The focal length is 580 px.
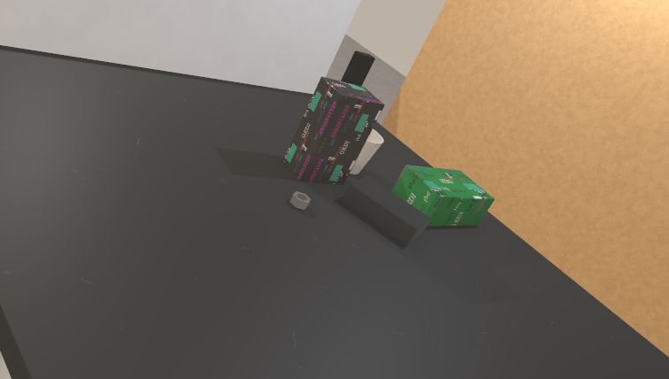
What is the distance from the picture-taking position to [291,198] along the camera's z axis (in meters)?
0.872

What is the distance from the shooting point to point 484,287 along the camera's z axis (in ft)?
3.007

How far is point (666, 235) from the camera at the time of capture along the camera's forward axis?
1.167m

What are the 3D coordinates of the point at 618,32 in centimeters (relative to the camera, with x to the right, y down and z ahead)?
(59.7, -33.1, 122.7)

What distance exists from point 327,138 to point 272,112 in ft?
0.908

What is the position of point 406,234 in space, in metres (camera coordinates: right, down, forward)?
(0.113, 0.070, 0.916)

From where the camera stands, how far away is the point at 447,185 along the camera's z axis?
1.051 m

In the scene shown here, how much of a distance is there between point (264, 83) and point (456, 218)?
630mm

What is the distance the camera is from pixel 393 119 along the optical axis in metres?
1.630

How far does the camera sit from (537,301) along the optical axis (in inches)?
37.70

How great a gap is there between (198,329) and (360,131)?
0.485 m

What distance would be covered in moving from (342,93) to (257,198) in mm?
209

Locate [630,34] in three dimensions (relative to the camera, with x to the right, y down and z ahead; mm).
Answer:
(615, -321, 1210)

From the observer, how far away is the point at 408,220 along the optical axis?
0.919 meters

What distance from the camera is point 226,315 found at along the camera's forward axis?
0.601 metres

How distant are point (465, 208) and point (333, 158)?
10.74 inches

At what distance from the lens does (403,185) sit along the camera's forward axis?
1.052 metres

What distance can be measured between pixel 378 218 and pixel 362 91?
209 mm
